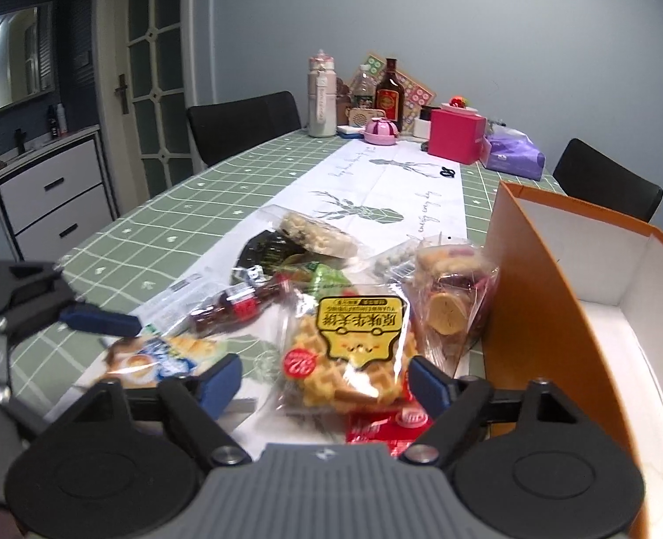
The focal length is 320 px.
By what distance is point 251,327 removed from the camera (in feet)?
0.878

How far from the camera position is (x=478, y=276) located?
0.780 ft

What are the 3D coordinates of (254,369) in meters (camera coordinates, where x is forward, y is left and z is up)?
(0.231, 0.057, -0.073)

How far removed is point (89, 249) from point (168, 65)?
1.414 meters

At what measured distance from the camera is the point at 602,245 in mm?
258

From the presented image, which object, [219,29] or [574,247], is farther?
[219,29]

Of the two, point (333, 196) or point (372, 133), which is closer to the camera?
point (333, 196)

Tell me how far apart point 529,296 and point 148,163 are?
2.022 metres

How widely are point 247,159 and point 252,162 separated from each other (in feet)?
0.073

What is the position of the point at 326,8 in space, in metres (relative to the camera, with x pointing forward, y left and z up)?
(0.871, 0.013, 0.903)

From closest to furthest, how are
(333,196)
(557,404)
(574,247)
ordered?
(557,404)
(574,247)
(333,196)

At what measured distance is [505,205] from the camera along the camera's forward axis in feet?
0.789

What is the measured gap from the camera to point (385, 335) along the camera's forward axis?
20.2cm

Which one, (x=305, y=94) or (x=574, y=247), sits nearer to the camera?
(x=574, y=247)

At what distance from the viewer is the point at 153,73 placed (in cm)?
131.2

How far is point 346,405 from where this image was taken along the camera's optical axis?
18.1 centimetres

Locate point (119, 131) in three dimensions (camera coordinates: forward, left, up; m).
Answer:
(1.535, 1.254, 0.835)

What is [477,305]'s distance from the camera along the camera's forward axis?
226 mm

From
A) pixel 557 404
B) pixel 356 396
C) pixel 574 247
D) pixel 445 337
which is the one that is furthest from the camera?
pixel 574 247

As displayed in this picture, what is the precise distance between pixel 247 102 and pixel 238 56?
42.1 cm

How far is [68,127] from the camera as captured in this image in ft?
5.092

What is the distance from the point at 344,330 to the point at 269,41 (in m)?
1.217

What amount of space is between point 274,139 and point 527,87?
81.6cm
